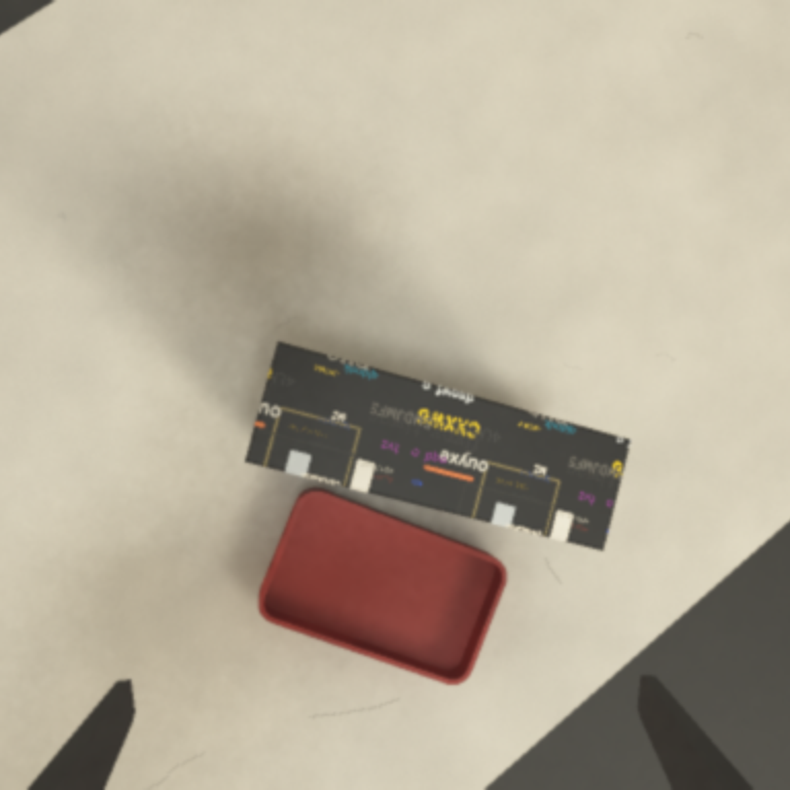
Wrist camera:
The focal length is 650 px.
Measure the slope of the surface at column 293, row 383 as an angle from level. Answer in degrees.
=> 0°.
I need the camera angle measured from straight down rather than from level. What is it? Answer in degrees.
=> 10°.
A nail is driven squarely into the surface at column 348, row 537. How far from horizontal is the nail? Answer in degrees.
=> 90°.
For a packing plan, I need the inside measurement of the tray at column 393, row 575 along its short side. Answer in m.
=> 0.040 metres.
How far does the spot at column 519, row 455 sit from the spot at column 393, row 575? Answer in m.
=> 0.078 metres.
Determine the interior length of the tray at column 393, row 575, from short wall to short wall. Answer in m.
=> 0.071 metres.
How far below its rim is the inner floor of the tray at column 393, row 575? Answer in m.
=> 0.008 metres.
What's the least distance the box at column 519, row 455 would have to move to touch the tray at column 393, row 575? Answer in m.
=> 0.009 metres.
